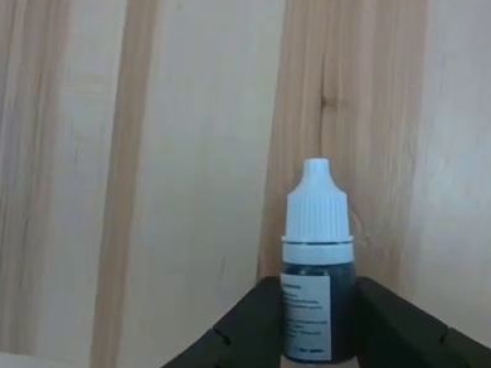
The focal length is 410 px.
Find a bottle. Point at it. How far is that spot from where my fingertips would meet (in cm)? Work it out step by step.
Where the fingertips would meet: pixel (315, 291), depth ≈ 10.9 cm
Bottle: pixel (319, 275), depth ≈ 9.5 cm
Ahead = object depth - fingertip depth = 9.5 - 10.9 = -1.4 cm
Right of the fingertips ≈ -0.1 cm
Down from the fingertips ≈ -0.6 cm
Total distance = √(ahead² + right² + down²) = √((-1.4)² + (-0.1)² + (-0.6)²) = 1.5 cm
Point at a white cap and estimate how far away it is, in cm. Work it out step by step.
Position in the image: (316, 240)
Opposite edges: (317, 159), (317, 264)
Span in pixels = 264 - 159 = 105 px
Real span ≈ 2.6 cm
Distance from the camera = focal length × real span / span in pixels = 410 × 2.6 / 105 = 10.2 cm
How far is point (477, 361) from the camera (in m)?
0.062
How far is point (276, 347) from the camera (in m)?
0.086
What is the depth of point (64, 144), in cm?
11.3
